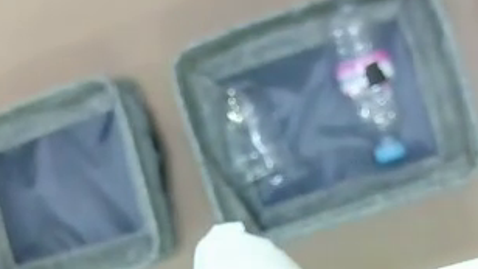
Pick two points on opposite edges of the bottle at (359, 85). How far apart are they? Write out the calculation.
True size ≈ 5.1 cm
Opposite edges: (341, 89), (388, 80)
Apparent size = √((388 - 341)² + (89 - 80)²) = 48 px
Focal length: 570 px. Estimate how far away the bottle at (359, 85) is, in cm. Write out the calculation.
Distance from the camera = focal length · true size / apparent size = 570 · 5.1 / 48 = 60.6 cm
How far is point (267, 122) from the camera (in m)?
0.64
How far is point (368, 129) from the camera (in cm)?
61.8
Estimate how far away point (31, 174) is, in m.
0.72
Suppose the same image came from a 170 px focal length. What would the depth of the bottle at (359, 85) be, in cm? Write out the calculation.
Distance from the camera = focal length · true size / apparent size = 170 · 5.1 / 48 = 18.1 cm
